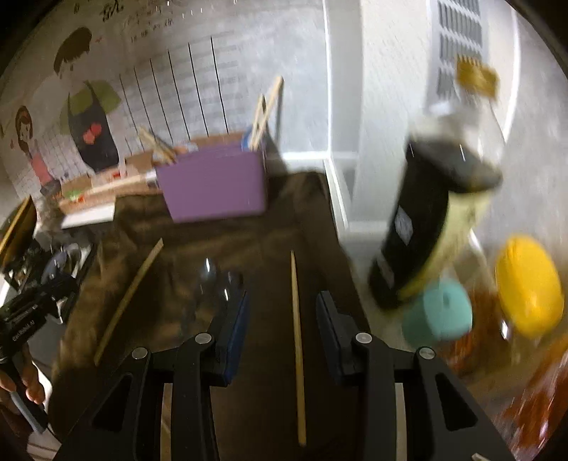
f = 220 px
[request] At what distance from the camera does point x=319, y=137 appear? A rough figure will do. Say it as you would aloud.
[reply] thirty-seven centimetres
[request] Which is further into the scene, point x=249, y=80 or point x=192, y=353?
[reply] point x=249, y=80
[request] For point x=249, y=377 and point x=159, y=262, which is farther from the camera?
[reply] point x=159, y=262
[request] I want to know how far point x=373, y=181 is from the camera. A rough figure will do. Say it as you would aloud.
[reply] twenty-one centimetres
[request] Estimate how far point x=192, y=353 lies from point x=373, y=181 in the physical scene. A rough figure will do. Say it as you would aloud.
[reply] twenty-two centimetres
[request] What distance separates point x=303, y=226 from the camera? A rough figure will do. Say it as you would aloud.
[reply] twenty-nine centimetres
[request] Checking: how far is point x=249, y=377 from point x=249, y=80? A rough figure will do. Say it as you would aloud.
[reply] forty-two centimetres
